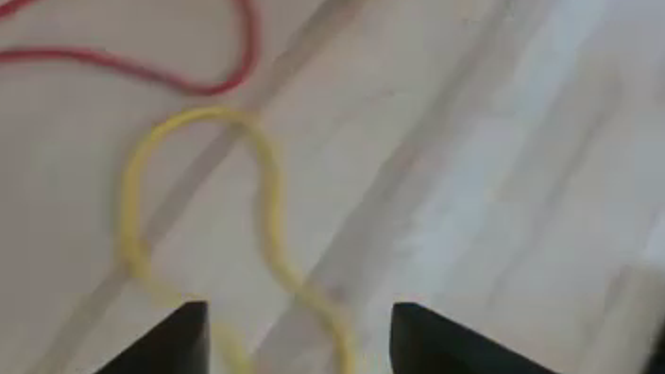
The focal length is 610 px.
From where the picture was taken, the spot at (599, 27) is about 25cm away.
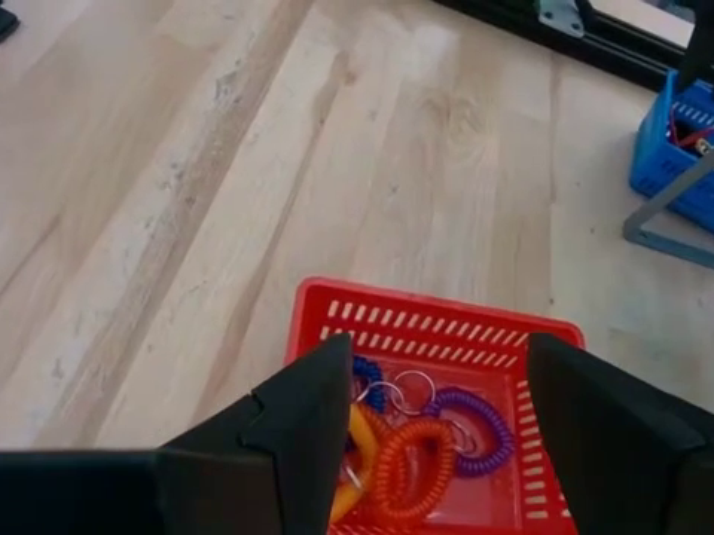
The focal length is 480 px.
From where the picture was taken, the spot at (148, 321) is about 26cm away.
